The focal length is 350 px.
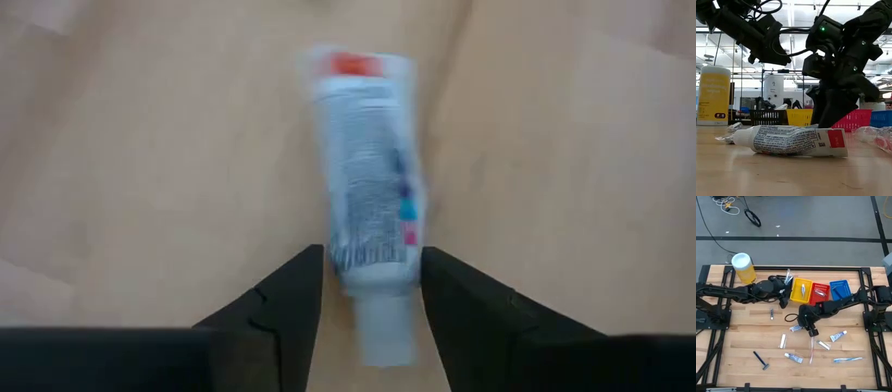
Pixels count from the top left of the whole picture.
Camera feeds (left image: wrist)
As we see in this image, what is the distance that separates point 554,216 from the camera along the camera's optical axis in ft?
0.394

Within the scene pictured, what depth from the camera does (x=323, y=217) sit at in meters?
0.118

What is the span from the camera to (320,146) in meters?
0.122

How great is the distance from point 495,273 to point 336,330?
5.5cm

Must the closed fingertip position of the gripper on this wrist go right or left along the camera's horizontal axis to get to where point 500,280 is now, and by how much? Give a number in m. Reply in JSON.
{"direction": "right", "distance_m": 0.040}

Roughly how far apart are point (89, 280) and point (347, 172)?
90 mm

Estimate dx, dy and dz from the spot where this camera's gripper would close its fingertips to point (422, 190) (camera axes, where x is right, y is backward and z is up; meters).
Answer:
(0.015, -0.011, 0.021)

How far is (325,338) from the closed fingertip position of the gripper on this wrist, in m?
0.031

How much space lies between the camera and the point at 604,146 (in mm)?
125

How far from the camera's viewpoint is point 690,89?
130mm

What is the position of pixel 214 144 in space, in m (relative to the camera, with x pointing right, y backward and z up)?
(-0.045, -0.121, 0.018)

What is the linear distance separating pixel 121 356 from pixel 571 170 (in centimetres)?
13.8

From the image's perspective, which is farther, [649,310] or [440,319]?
[649,310]

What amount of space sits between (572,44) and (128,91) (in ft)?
0.537

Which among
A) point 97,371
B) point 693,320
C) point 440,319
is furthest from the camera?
point 693,320

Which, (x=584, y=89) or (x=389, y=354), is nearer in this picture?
(x=389, y=354)

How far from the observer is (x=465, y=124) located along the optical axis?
0.410 ft

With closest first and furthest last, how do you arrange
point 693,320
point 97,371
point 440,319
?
point 97,371
point 440,319
point 693,320

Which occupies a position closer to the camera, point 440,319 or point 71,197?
point 440,319

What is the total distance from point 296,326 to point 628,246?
0.117 metres

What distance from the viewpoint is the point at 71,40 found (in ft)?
0.413

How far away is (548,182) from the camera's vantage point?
0.122 metres

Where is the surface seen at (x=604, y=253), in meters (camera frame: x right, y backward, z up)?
(0.088, -0.119, -0.019)

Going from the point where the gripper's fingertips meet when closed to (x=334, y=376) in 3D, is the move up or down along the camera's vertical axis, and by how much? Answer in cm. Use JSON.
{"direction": "down", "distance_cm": 3.7}

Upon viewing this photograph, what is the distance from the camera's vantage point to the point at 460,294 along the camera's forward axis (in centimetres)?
7.8

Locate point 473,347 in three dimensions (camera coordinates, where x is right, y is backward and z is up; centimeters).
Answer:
(2.6, -7.2, -3.1)

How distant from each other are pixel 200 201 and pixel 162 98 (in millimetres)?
40
